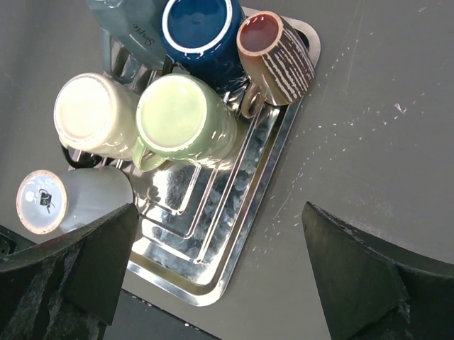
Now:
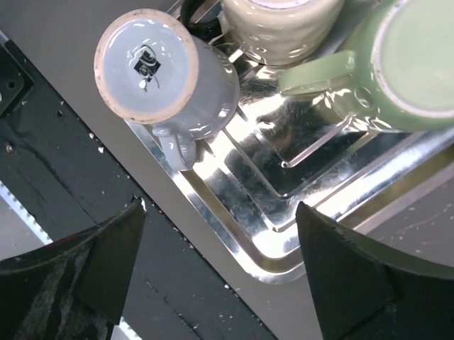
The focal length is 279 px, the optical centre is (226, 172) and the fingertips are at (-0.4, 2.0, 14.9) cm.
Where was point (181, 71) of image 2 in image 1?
[59, 193]
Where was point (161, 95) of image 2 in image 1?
[56, 211]
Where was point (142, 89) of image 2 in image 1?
[47, 213]
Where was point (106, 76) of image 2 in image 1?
[25, 216]
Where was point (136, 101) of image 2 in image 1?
[44, 221]
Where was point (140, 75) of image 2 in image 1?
[44, 206]
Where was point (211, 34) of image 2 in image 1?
[96, 161]
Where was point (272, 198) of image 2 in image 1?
[181, 240]
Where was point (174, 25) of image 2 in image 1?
[45, 173]
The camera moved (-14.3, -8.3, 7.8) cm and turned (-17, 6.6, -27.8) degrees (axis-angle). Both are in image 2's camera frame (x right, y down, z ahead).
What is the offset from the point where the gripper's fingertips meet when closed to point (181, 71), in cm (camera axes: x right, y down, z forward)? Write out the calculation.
Same point in image 1: (59, 193)
Lens distortion: small
Corrected for the turn = (59, 193) rotated by (17, -6.6, 27.8) degrees = (32, 8)
Disparity in x = 32 - 181 = -149 px
Pixels from centre = 32 - 226 = -194 px
Depth = (focal length * move right - pixels from centre * move ahead) / disparity = (279 * (-14.3) - (-194) * 7.8) / (-149) = (-3989.7 - (-1513.2)) / (-149) = -2476.5 / (-149) = 16.6 cm
Right of the camera = (x - centre x) * depth / focal length = (181 - 226) * 16.6 / 279 = -2.7 cm
Down from the camera = (y - centre y) * depth / focal length = (71 - 172) * 16.6 / 279 = -6.0 cm
Offset = (right, down, depth) - fingertips = (-2.7, -6.0, 16.6) - (-0.4, 2.0, 14.9) = (-2.3, -8.0, 1.7) cm
Between the fingers? no
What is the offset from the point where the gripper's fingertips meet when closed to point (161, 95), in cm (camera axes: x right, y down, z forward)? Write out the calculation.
Same point in image 1: (56, 211)
Lens distortion: small
Corrected for the turn = (56, 211) rotated by (17, -6.6, 27.8) degrees = (22, 26)
Disparity in x = 22 - 161 = -139 px
Pixels from centre = 22 - 226 = -204 px
Depth = (focal length * move right - pixels from centre * move ahead) / disparity = (279 * (-14.3) - (-204) * 7.8) / (-139) = (-3989.7 - (-1591.2)) / (-139) = -2398.5 / (-139) = 17.3 cm
Right of the camera = (x - centre x) * depth / focal length = (161 - 226) * 17.3 / 279 = -4.0 cm
Down from the camera = (y - centre y) * depth / focal length = (95 - 172) * 17.3 / 279 = -4.8 cm
Offset = (right, down, depth) - fingertips = (-4.0, -4.8, 17.3) - (-0.4, 2.0, 14.9) = (-3.6, -6.8, 2.4) cm
Between the fingers? no
